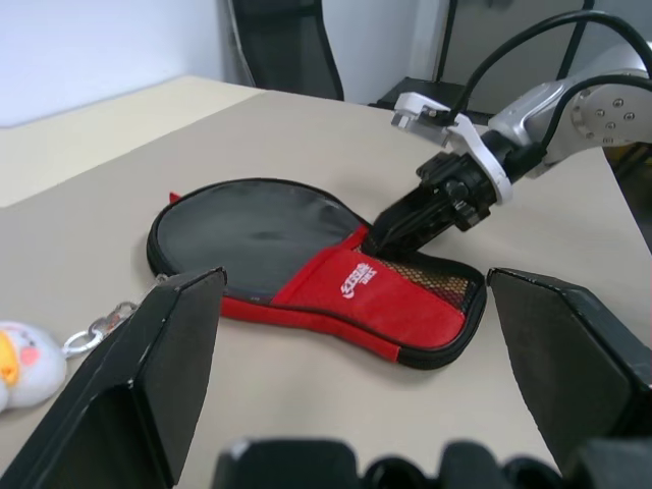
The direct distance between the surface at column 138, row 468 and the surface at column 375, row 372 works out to 20.2 centimeters.
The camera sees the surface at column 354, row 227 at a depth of 36.7 centimeters.
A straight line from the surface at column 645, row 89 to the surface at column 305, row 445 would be 29.1 centimeters long.
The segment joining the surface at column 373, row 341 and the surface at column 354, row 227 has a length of 13.5 centimeters.
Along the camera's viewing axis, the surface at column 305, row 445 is 5.1 centimeters out.
